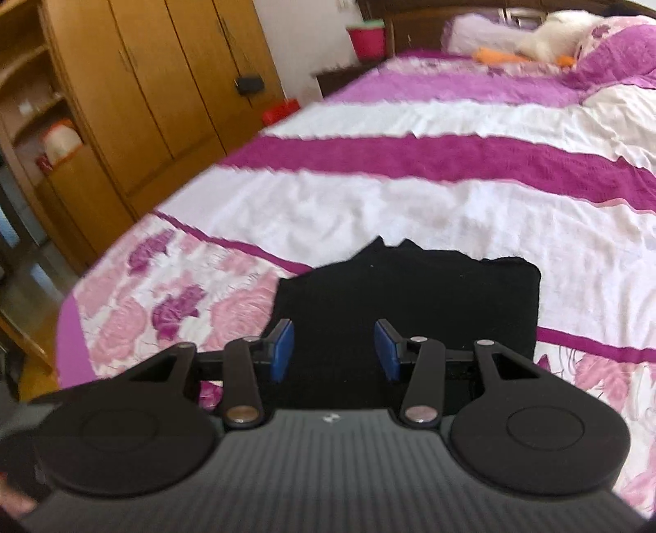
Input: Please estimate how far the spot at (343, 326) lies from the wooden wardrobe at pixel (143, 102). I need it in mm.
Output: 1934
Input: Which one is closer up, the garment at pixel (410, 295) or the wooden wardrobe at pixel (143, 102)?
Output: garment
Input: Taking depth into account, what's the distance between the red bin at pixel (366, 39) and the spot at (351, 87)? I need it in mm.
Output: 780
Input: Give me the depth of the spot at (454, 430). I need it in mm.
Output: 49
Input: In this picture, how far from the camera is the red bin at pixel (366, 39)? I need it in mm.
Output: 1538
Input: I want to know how far the spot at (351, 87) is from the camera. I need it in mm.
Output: 1116
Input: Which is the more distant of the spot at (132, 163) and the spot at (343, 326)?
Output: spot at (132, 163)
Input: The spot at (481, 119) is how far from the camera? I need it in mm.
Output: 530
